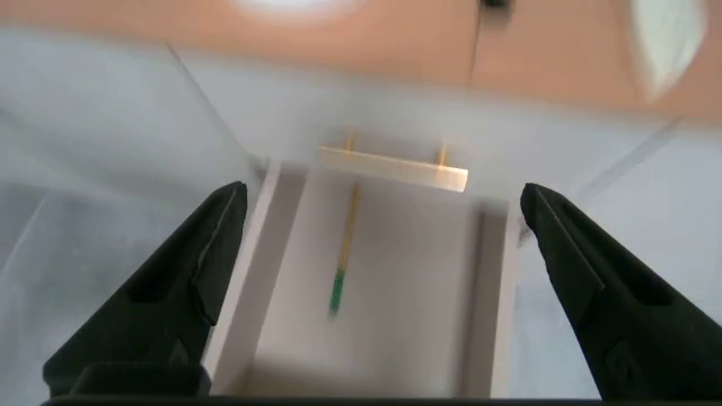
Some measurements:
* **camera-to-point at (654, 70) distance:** 22.5 centimetres.
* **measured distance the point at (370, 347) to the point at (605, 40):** 46.7 centimetres.
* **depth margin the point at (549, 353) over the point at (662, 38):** 59.3 centimetres.
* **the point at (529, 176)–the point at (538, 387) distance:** 66.3 centimetres.
